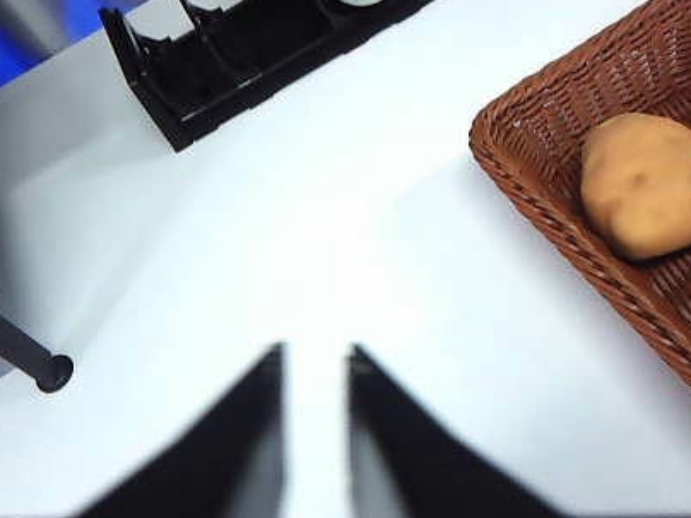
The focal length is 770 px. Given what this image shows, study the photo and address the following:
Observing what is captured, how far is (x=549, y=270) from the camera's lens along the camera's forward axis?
0.481 metres

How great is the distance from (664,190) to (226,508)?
381 millimetres

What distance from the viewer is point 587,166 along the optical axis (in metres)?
0.446

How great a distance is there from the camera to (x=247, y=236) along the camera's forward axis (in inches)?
22.49

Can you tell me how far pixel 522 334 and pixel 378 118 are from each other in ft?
0.702

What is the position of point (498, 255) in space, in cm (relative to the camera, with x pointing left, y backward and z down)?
(-9.7, -49.9, -0.2)

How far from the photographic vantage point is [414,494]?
0.084m

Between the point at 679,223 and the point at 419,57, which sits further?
the point at 419,57

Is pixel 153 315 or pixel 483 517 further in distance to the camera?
pixel 153 315

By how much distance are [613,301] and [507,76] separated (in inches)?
9.48

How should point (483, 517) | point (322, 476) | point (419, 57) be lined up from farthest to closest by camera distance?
point (419, 57) → point (322, 476) → point (483, 517)

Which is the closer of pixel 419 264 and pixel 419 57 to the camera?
pixel 419 264

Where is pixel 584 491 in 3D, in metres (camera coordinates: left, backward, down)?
(-0.121, -0.411, 0.118)

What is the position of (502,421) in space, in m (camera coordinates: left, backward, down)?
(-0.087, -0.443, 0.090)

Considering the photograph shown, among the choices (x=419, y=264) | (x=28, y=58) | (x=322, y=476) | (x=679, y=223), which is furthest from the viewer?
(x=28, y=58)

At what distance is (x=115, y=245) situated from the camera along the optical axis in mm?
606

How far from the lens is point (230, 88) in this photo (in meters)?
0.634

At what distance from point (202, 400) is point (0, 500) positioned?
0.486ft

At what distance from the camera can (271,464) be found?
0.361 feet

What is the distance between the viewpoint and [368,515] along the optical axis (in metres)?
0.108

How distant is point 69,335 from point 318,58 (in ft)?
0.972

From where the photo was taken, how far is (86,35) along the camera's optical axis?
778mm

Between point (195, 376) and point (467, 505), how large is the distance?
455 millimetres
